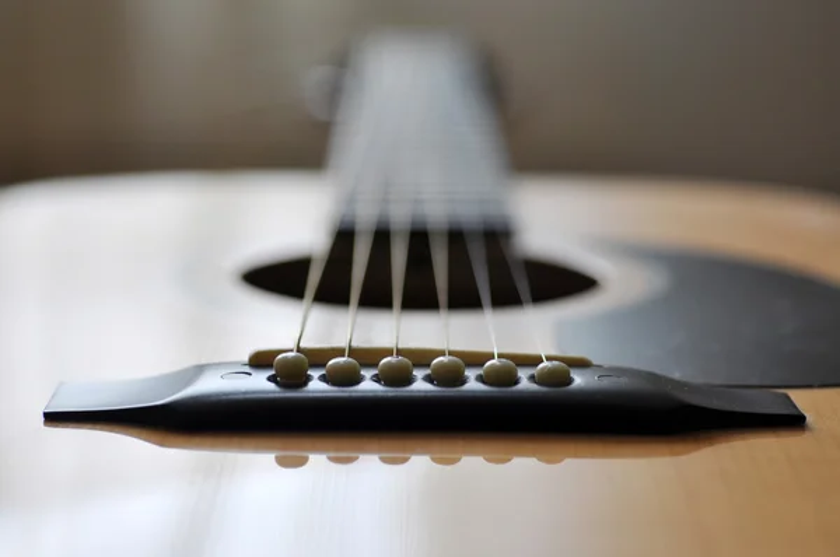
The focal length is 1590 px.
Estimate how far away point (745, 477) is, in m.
0.315
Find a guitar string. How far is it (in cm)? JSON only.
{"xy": [367, 214], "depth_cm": 46.8}
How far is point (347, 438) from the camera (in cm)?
32.7
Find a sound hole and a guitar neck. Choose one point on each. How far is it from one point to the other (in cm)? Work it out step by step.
Sound hole: pixel (419, 276), depth: about 45.3 cm
Guitar neck: pixel (417, 137), depth: about 55.9 cm
Offset across the image: about 4.9 cm
Depth offset = 55.9 - 45.3 = 10.6 cm
Distance = sqrt(offset across the image^2 + depth offset^2) = sqrt(4.9^2 + 10.6^2) = 11.7 cm
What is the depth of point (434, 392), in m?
0.331
